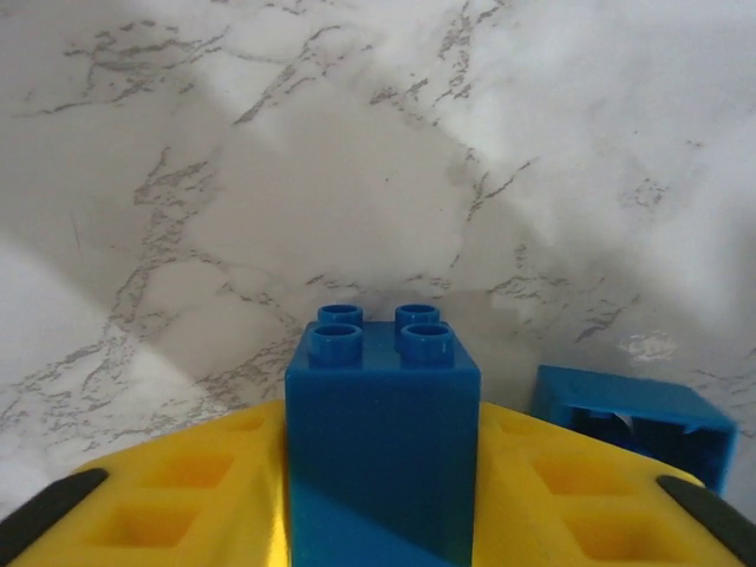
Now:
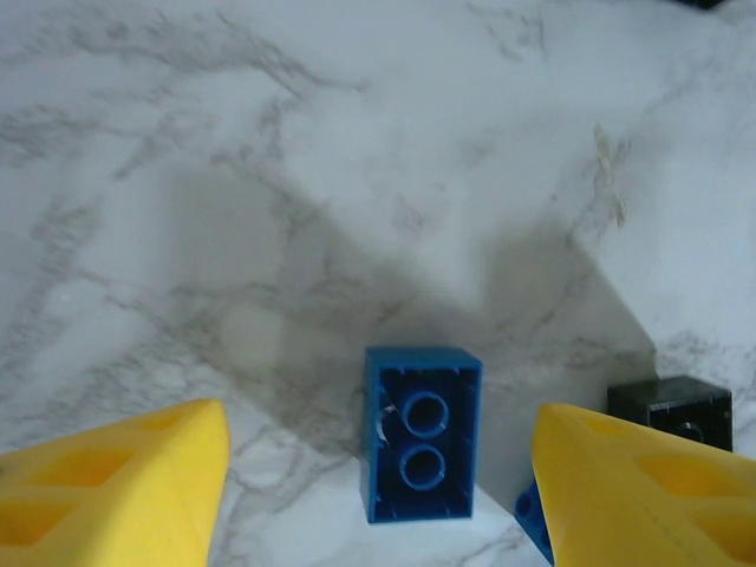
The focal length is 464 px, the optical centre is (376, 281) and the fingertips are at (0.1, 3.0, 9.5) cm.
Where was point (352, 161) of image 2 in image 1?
[571, 101]
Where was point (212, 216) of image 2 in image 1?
[365, 178]
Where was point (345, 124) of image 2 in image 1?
[565, 47]
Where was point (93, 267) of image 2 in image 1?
[209, 244]
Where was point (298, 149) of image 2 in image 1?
[493, 82]
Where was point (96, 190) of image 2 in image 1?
[214, 139]
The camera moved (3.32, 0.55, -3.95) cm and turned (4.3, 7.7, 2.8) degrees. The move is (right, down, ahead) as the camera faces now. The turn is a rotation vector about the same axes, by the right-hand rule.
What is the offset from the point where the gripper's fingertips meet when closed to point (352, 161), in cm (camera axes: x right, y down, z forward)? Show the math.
Match in image 1: (571, 101)
Lens distortion: small
Without the rotation = (571, 101) rotated by (-4.3, -7.7, -2.8) degrees = (490, 140)
Parallax in x = 490 − 352 = 138 px
Pixels from centre = 490 − 376 = 114 px
Depth = (focal length × move right − pixels from centre × move ahead) ÷ parallax = (464 × 3.32 − 114 × (-3.95)) ÷ 138 = (1540.48 − (-450.3)) ÷ 138 = 1990.78 ÷ 138 = 14.4 cm
Right of the camera = (x − centre x) × depth ÷ focal length = (352 − 376) × 14.4 ÷ 464 = -0.7 cm
Down from the camera = (y − centre y) × depth ÷ focal length = (161 − 281) × 14.4 ÷ 464 = -3.7 cm
Offset = (right, down, depth) − fingertips = (-0.7, -3.7, 14.4) − (0.1, 3.0, 9.5) = (-0.8, -6.7, 4.9) cm
Between the fingers? no
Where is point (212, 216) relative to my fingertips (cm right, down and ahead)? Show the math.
Match in image 1: (365, 178)
Lens distortion: small
Without the rotation = (365, 178) rotated by (-4.3, -7.7, -2.8) degrees = (298, 215)
Parallax in x = 298 − 212 = 86 px
Pixels from centre = 298 − 376 = -78 px
Depth = (focal length × move right − pixels from centre × move ahead) ÷ parallax = (464 × 3.32 − (-78) × (-3.95)) ÷ 86 = (1540.48 − 308.1) ÷ 86 = 1232.38 ÷ 86 = 14.3 cm
Right of the camera = (x − centre x) × depth ÷ focal length = (212 − 376) × 14.3 ÷ 464 = -5.1 cm
Down from the camera = (y − centre y) × depth ÷ focal length = (216 − 281) × 14.3 ÷ 464 = -2.0 cm
Offset = (right, down, depth) − fingertips = (-5.1, -2.0, 14.3) − (0.1, 3.0, 9.5) = (-5.2, -5.0, 4.8) cm
Between the fingers? no
